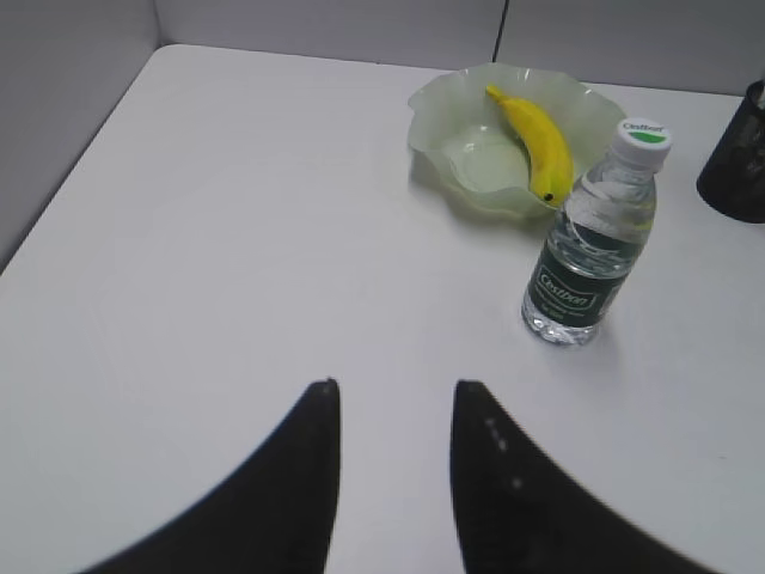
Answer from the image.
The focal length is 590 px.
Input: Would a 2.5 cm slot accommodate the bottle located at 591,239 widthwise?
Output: no
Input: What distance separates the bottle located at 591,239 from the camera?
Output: The bottle located at 591,239 is at a depth of 36.4 cm.
